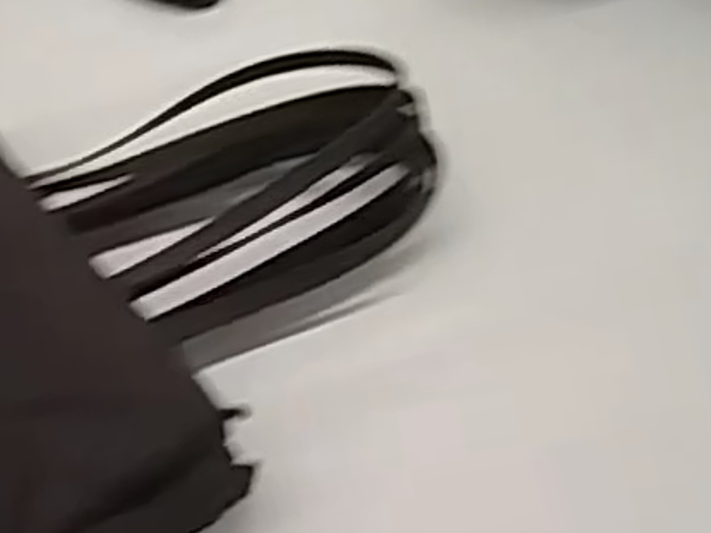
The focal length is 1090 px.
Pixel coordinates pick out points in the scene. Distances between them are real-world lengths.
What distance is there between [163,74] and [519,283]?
30.7 cm

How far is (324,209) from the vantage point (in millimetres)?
732

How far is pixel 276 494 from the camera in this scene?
0.60m

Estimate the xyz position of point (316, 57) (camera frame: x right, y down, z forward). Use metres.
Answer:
(-0.030, -0.153, 0.820)

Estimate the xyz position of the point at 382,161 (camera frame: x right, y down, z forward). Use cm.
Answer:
(1.8, -7.0, 75.6)

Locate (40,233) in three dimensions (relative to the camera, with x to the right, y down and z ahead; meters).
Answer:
(-0.205, -0.021, 0.701)

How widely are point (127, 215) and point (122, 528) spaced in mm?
236

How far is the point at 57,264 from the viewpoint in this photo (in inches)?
26.83

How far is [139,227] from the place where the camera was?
2.332 ft

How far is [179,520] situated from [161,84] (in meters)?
0.36

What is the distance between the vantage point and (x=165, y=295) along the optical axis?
24.80 inches

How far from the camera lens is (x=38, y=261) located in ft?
2.24

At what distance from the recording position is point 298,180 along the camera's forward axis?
70.8cm

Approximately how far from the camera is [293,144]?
0.76 meters

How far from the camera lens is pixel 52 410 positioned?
1.941ft

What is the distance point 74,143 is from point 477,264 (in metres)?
0.29
